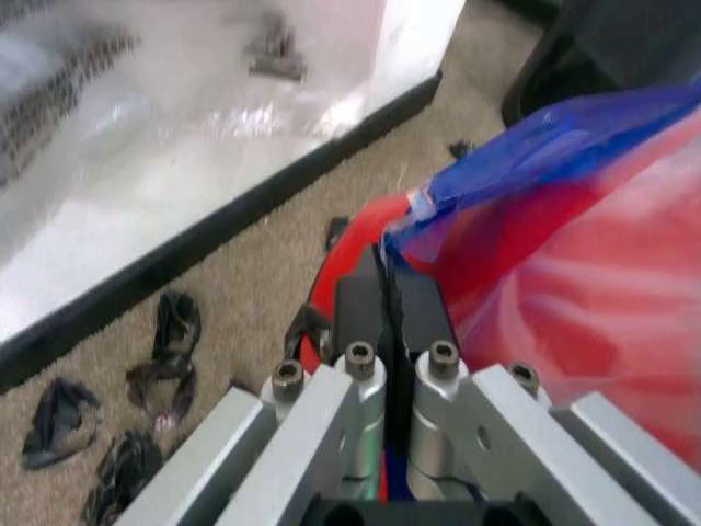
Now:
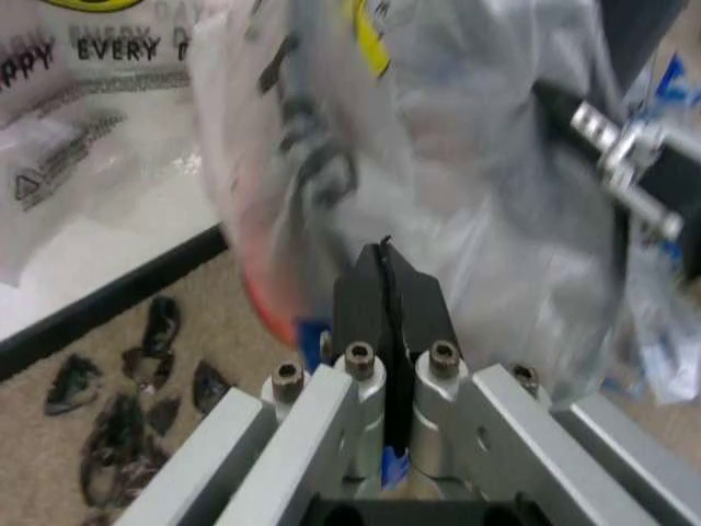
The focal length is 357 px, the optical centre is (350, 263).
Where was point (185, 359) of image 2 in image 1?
[210, 377]
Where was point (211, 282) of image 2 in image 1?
[235, 268]
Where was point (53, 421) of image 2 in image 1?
[36, 476]
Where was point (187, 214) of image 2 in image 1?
[209, 183]
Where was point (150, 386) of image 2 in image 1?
[169, 417]
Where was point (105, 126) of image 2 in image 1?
[104, 54]
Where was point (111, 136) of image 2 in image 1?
[114, 72]
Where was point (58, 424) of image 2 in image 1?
[44, 480]
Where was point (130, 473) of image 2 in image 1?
out of view
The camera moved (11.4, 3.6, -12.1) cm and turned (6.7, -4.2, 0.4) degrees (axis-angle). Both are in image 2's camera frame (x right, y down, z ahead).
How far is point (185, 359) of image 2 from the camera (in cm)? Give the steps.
In image 1: (210, 377)
Lens distortion: small, but non-square pixels can throw off triangulation
Estimated depth ≈ 50.9 cm
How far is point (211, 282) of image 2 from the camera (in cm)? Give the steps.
In image 1: (235, 268)
Lens distortion: small
Without the rotation = (235, 268) rotated by (-6.7, 4.2, -0.4) degrees = (263, 310)
Parallax in x = 263 - 211 = 52 px
Pixels from centre = 263 - 350 = -87 px
Depth = (focal length * move right - pixels from centre * move ahead) / parallax = (357 * 11.4 - (-87) * (-12.1)) / 52 = (4069.8 - 1052.7) / 52 = 3017.1 / 52 = 58.0 cm
